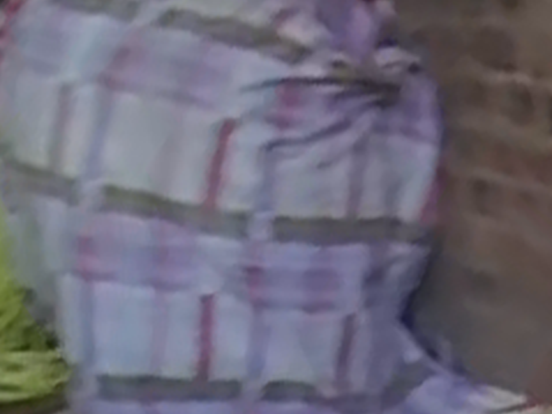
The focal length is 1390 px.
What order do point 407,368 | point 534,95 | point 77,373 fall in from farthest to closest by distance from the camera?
1. point 407,368
2. point 77,373
3. point 534,95

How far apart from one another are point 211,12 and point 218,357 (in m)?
0.380

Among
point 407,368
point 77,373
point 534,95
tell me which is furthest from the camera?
point 407,368

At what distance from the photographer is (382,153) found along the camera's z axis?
155.4 cm

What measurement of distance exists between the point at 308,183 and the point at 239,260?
110 millimetres

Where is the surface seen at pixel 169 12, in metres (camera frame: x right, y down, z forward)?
(-0.110, -0.201, 1.446)

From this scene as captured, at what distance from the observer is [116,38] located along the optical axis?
144.7 cm

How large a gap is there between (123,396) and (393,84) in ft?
1.514

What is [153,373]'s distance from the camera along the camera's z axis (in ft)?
4.998

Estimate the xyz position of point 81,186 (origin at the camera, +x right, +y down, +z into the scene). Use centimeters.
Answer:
(-20.4, -2.2, 148.0)

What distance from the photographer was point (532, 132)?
1.415 meters

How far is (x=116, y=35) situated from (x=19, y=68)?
0.170 m

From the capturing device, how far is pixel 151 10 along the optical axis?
1455 mm

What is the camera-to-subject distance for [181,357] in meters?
1.528

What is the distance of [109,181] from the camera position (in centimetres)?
146.7

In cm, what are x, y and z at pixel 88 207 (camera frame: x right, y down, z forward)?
(-19.6, 0.0, 147.6)

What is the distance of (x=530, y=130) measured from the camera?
4.683 feet

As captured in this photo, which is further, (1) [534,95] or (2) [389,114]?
(2) [389,114]

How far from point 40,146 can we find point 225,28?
10.01 inches

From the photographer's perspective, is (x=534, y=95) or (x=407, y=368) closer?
(x=534, y=95)

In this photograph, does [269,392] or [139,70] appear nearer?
[139,70]

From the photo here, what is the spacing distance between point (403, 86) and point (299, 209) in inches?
7.99

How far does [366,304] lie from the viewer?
1.552m
